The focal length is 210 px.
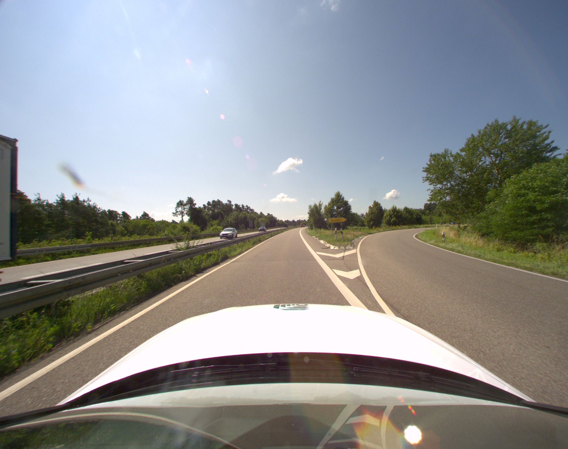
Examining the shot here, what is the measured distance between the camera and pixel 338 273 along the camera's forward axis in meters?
6.81

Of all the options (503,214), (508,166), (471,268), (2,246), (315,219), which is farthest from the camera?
(315,219)

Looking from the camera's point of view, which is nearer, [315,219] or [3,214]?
[3,214]

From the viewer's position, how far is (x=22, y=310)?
281 centimetres

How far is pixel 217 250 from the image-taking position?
10788 mm

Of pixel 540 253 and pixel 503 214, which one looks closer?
pixel 540 253

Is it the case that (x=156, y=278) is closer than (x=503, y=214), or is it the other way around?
(x=156, y=278)

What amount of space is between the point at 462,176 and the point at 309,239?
25497mm

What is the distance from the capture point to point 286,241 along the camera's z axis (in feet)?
71.7

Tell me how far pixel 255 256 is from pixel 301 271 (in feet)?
14.7

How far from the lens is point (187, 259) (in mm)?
7406

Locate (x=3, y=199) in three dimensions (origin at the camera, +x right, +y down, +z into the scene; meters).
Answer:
(-7.03, -0.59, 5.26)

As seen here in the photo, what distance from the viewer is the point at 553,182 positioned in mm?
14662

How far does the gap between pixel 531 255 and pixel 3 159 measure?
1921cm

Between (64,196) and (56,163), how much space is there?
1.00 meters

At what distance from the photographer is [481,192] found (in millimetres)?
33594

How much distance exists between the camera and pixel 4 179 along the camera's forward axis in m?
5.27

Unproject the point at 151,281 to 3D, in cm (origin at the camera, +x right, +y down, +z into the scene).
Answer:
(-350, 148, 547)

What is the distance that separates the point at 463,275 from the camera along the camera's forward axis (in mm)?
6298

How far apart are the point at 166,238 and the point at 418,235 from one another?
1146 inches

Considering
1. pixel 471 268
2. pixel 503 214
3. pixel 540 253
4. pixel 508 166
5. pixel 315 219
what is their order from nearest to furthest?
pixel 471 268, pixel 540 253, pixel 503 214, pixel 508 166, pixel 315 219

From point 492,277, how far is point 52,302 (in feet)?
32.4

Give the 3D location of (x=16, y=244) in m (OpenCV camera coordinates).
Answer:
(-6.97, 0.54, 5.46)
